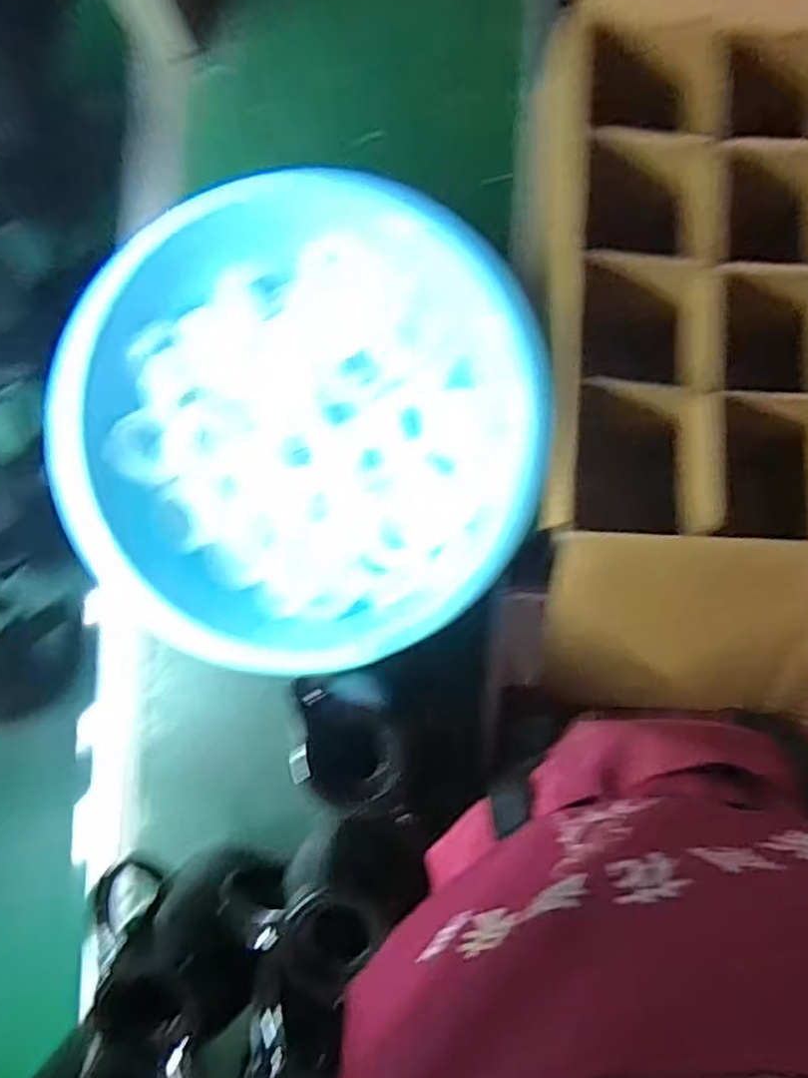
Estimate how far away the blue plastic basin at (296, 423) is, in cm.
60.9
